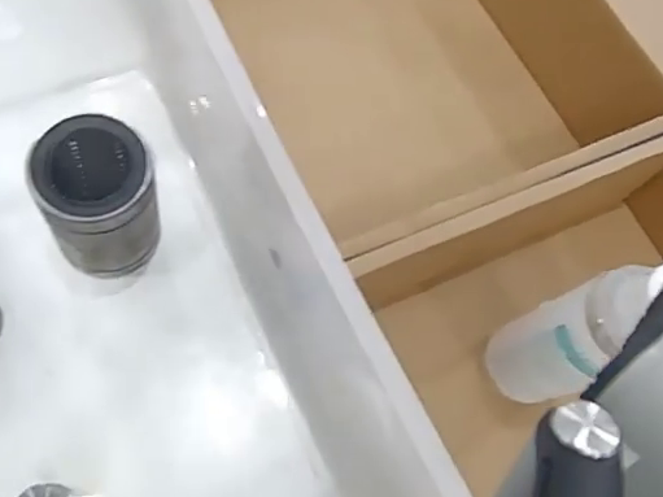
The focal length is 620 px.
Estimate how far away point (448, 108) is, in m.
0.355
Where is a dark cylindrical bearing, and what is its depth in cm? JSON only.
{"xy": [90, 164], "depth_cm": 27.0}
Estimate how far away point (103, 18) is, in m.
0.307
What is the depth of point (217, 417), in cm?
28.5
